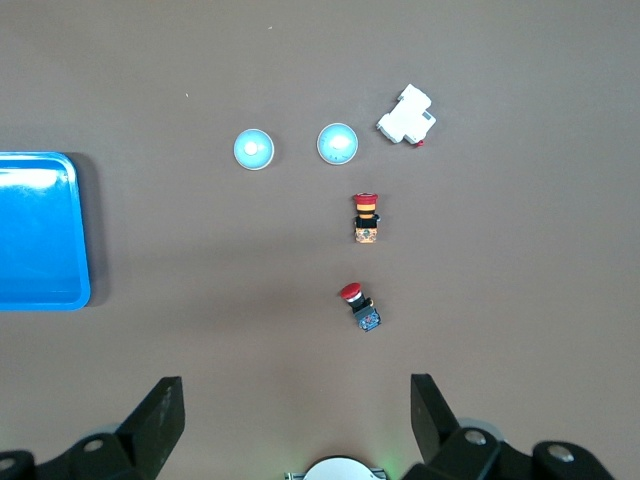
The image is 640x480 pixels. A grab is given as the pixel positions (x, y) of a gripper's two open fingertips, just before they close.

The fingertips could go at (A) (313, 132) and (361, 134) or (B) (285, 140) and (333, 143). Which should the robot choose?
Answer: A

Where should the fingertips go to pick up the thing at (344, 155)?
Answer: [[312, 138], [362, 149]]

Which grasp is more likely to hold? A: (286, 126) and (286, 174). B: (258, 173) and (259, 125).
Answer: B

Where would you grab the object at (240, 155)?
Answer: [[249, 174], [261, 124]]

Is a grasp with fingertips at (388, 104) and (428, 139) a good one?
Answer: Yes

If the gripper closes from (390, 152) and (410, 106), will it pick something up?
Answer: No

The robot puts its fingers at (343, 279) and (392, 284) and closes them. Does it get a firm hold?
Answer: No

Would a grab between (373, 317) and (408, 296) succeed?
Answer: No

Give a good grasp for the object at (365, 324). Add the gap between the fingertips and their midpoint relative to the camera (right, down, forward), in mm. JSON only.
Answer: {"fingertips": [[347, 311], [376, 295]], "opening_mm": 56, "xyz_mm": [67, 106, 662]}

